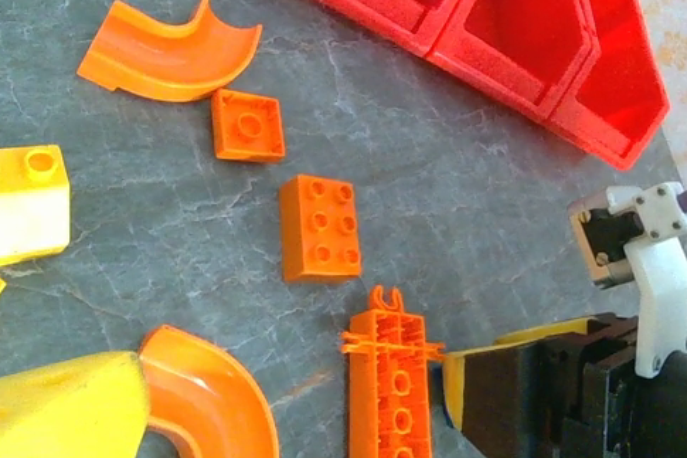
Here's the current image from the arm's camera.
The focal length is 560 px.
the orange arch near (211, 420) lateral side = Left.
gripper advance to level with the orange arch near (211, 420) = 3 inches.
